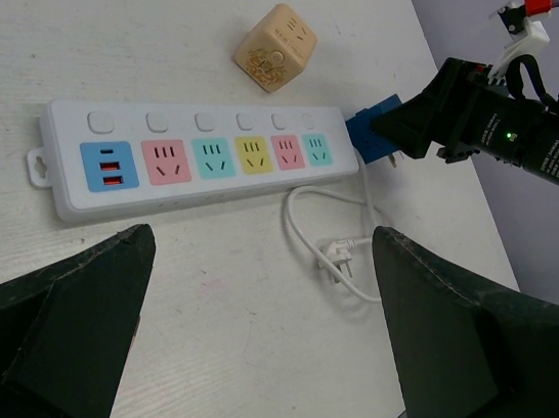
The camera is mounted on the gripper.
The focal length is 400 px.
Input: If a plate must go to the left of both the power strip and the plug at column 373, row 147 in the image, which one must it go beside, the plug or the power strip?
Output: the power strip
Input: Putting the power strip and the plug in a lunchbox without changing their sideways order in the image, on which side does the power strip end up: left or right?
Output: left
